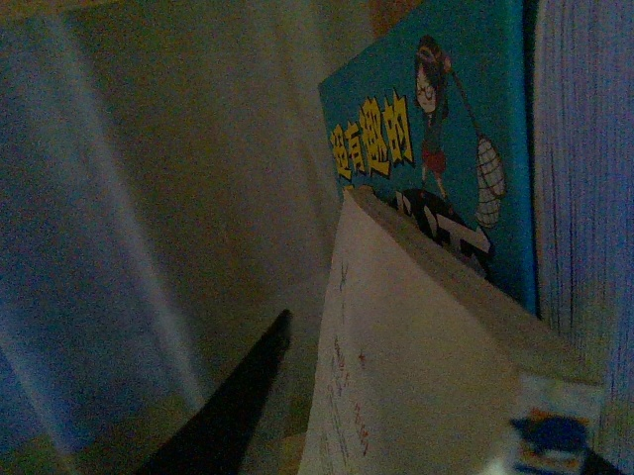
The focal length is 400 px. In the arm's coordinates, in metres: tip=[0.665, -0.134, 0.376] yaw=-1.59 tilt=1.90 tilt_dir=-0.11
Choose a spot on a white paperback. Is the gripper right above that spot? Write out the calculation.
White paperback: at (416, 366)
Spot straight below the gripper: (361, 368)
Gap right in the picture: about 0.011 m
Gap up in the picture: about -0.027 m
Picture right, in the arm's axes = (cos(yaw), sin(yaw)) = (cos(-1.59), sin(-1.59)) = (-0.019, -1.000)
Picture up, in the arm's axes = (-sin(yaw), cos(yaw)) = (1.000, -0.019)
Move = gap right * picture right + gap up * picture up = 0.011 * (-0.019, -1.000) + (-0.027) * (1.000, -0.019) = (-0.027, -0.010) m
Target = tip + move = (0.665, -0.134) + (-0.027, -0.010) = (0.638, -0.144) m
Distance to move = sqrt((-0.027)^2 + (-0.010)^2) = 0.029 m
Lined up (within 0.02 m)? 0.029 >= 0.02, so no
